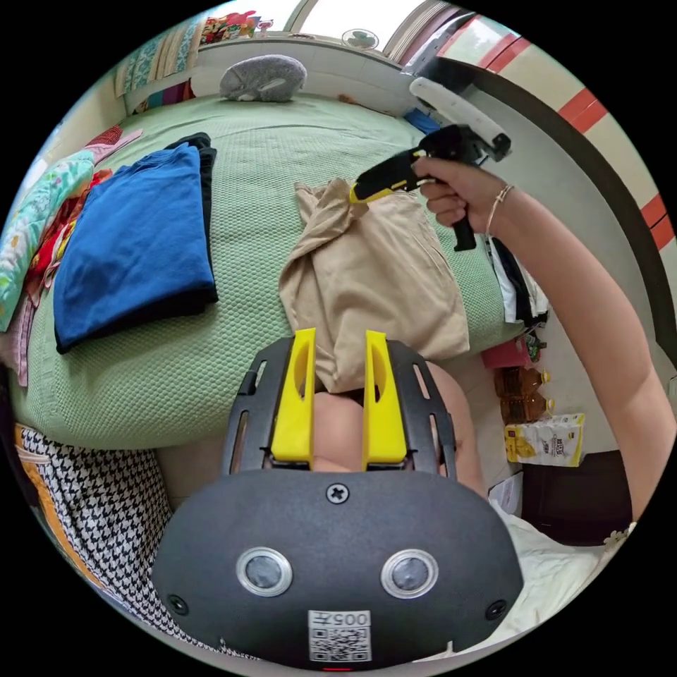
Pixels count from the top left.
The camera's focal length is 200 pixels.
1. Please report the distance between the lens and point column 347, row 173. Give it in millimeters.
377
2. How much distance lies between point column 354, row 278 and point column 453, row 221, point to point? Give it in millimeters.
166
3. Which is the closer of the two, point column 354, row 278 or point column 211, row 317?
point column 211, row 317
